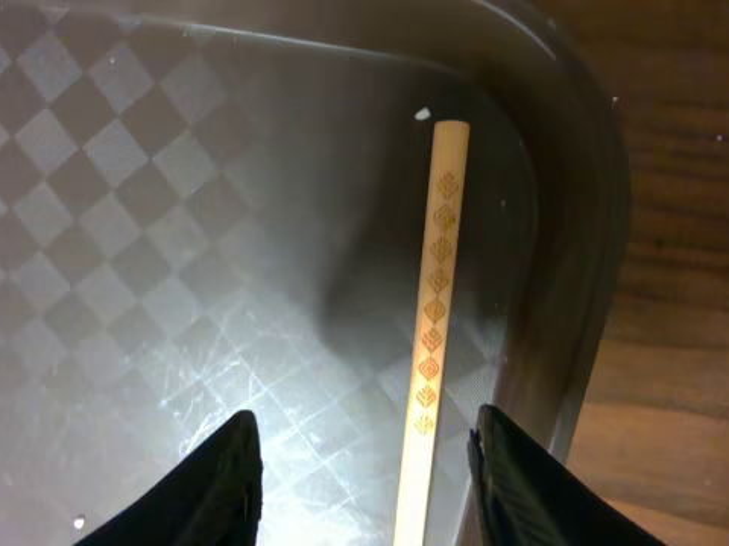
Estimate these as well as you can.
Prompt: How much distance separates the camera from the point at <281, 138>?
Response: 0.117 m

Prompt: How much distance separates the camera from the point at <11, 510>?
Response: 0.141 m

Prompt: How much distance separates the camera from the point at <646, 346>?
Response: 0.123 m

Prompt: How much distance separates the camera from the point at <61, 134>?
Response: 0.120 m

Prompt: How much distance separates the camera from the point at <26, 211>?
Response: 0.125 m

Prompt: How much distance separates the camera from the point at <87, 457>?
Response: 0.136 m

